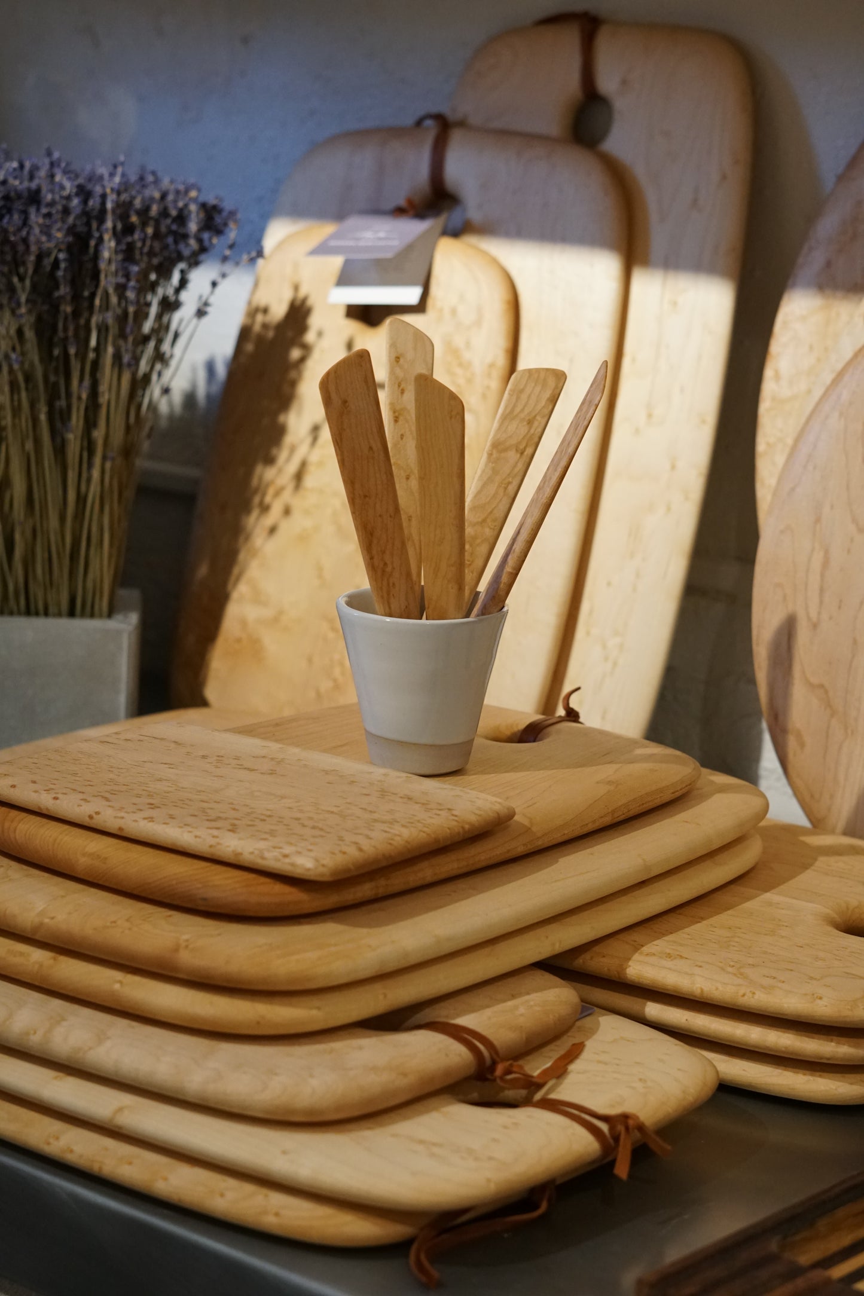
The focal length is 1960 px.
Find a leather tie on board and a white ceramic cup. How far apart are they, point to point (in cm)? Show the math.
Leather tie on board: pixel (497, 1063), depth ≈ 79.9 cm
White ceramic cup: pixel (418, 683), depth ≈ 90.8 cm
Difference across the image ≈ 15.6 cm
Depth difference = 90.8 − 79.9 = 10.9 cm
Distance = √(difference across the image² + depth difference²) = √(15.6² + 10.9²) = 19.0 cm
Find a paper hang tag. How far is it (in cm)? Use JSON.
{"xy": [386, 256], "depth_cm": 125.6}
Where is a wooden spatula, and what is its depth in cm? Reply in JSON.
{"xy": [402, 421], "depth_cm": 92.8}
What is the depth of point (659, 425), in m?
1.239
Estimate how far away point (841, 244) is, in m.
1.159
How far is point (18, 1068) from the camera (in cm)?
81.0
